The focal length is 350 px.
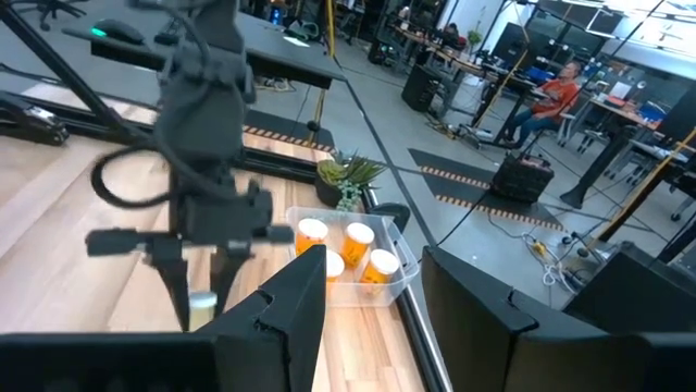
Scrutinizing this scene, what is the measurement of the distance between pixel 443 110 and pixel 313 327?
5325 millimetres

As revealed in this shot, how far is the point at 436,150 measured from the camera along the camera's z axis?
403.6 cm

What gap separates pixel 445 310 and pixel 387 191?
2.779 meters

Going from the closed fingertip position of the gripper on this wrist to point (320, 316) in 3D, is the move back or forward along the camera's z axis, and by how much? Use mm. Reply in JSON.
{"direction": "back", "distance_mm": 17}

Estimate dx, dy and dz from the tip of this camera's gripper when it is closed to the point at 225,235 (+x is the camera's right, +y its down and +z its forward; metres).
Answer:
(-0.107, 0.012, 0.176)

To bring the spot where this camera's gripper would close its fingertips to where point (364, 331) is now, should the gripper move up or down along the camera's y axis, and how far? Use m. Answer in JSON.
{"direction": "down", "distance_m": 0.173}

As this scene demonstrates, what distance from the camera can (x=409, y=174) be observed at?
10.684 feet

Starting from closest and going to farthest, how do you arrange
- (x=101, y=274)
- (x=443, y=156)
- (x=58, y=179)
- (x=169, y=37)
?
(x=101, y=274) → (x=58, y=179) → (x=169, y=37) → (x=443, y=156)

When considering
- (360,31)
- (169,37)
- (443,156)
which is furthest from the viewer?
(360,31)

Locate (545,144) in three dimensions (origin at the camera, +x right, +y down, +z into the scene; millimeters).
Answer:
(3199, -864, 5594)

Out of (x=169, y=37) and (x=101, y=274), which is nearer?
(x=101, y=274)

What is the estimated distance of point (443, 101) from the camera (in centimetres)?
510.0

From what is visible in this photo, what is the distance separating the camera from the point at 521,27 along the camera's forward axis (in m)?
4.339

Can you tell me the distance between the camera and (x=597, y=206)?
436.2 cm

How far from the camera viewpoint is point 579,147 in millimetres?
5410

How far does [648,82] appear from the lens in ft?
15.298

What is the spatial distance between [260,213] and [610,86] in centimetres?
618.7

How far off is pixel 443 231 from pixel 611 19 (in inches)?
156.37

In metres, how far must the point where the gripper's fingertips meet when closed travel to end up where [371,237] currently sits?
0.474

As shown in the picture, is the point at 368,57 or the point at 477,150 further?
the point at 368,57

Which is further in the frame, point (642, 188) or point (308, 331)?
point (642, 188)

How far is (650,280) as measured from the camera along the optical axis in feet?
5.781

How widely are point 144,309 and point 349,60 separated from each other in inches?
246.87

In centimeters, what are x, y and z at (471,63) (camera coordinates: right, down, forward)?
(164.6, -175.4, 457.2)

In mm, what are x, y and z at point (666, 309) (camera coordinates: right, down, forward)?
(1563, 541, 1701)

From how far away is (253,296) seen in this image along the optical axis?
7.1 cm

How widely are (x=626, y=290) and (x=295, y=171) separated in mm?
1997
